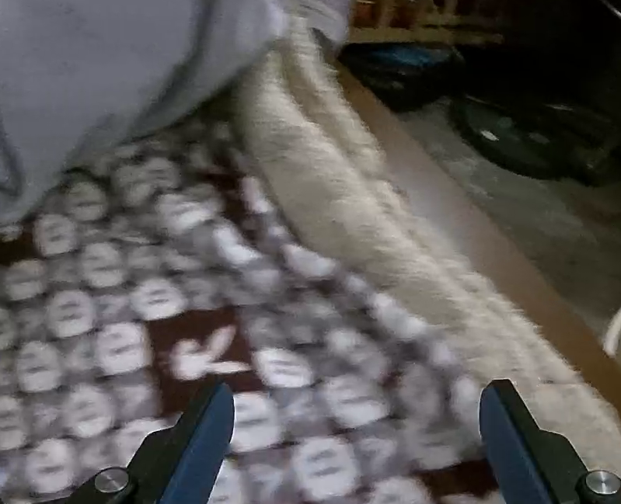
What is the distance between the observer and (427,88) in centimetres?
114.5

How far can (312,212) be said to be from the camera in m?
0.24

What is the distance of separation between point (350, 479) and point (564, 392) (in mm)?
101

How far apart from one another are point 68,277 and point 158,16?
0.15 m

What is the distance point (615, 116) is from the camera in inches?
45.99

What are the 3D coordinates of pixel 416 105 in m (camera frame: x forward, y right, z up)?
(1.176, 0.269, 0.382)

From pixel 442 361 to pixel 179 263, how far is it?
0.15 meters

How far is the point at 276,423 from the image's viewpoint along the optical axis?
0.20 m

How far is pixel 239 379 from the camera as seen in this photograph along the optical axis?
0.21 m

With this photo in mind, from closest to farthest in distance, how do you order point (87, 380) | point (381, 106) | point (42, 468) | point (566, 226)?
point (42, 468)
point (87, 380)
point (381, 106)
point (566, 226)

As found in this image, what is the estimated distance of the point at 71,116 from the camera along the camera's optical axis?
0.23m

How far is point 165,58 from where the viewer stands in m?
0.24

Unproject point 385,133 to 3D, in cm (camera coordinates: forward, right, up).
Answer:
(34.4, 5.5, 8.8)

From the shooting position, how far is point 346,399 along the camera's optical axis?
20.7 cm

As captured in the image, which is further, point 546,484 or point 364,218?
point 364,218

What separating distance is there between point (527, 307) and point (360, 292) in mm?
106

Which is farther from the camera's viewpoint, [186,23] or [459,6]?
[459,6]

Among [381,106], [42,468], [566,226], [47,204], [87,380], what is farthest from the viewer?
[566,226]

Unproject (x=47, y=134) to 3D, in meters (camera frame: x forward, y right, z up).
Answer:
(0.228, -0.144, 0.065)

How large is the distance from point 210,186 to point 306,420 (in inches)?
6.05

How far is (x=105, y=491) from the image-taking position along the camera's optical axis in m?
0.07

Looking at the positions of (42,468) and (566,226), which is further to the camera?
(566,226)

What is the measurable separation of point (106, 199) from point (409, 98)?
1.00 meters
